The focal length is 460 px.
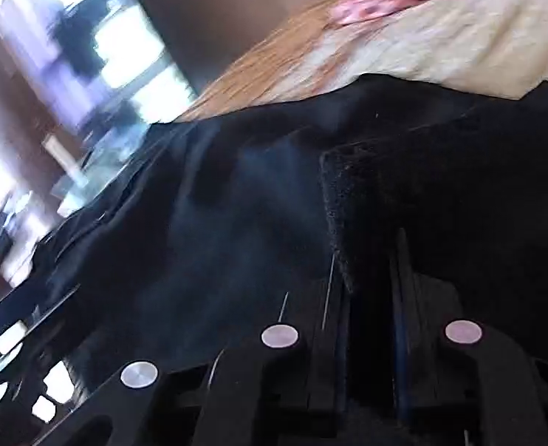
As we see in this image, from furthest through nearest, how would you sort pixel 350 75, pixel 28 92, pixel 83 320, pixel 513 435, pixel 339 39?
pixel 28 92 → pixel 339 39 → pixel 350 75 → pixel 83 320 → pixel 513 435

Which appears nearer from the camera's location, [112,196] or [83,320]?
[83,320]

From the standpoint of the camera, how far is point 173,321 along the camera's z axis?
10.33 inches

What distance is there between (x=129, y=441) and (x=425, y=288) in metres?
0.065

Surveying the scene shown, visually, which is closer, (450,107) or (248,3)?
(450,107)

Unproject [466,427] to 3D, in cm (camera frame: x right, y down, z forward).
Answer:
(3.0, 3.7, 6.8)

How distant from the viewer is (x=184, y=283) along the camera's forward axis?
0.280 meters

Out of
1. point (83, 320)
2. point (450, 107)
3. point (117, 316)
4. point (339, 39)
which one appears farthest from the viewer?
point (339, 39)

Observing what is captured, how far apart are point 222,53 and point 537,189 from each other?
0.970 meters

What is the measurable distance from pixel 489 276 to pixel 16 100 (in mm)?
2308

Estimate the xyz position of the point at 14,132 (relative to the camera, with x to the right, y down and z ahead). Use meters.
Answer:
(-1.284, -0.361, 1.941)

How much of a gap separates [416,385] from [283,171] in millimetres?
221

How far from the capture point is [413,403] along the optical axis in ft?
0.225

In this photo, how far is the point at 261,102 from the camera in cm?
46.5

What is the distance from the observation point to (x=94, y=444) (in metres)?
0.066

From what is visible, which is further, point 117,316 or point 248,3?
point 248,3

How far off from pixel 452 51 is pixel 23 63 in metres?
2.141

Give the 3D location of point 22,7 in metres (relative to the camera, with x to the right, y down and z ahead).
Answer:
(-1.227, -0.895, 1.724)

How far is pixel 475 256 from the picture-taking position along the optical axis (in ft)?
0.507

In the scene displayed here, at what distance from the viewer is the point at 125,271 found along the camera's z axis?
31.6 cm

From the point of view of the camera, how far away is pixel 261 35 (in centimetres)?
87.9

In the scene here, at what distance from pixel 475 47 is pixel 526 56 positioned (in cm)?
5.2

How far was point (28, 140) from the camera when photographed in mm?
1974
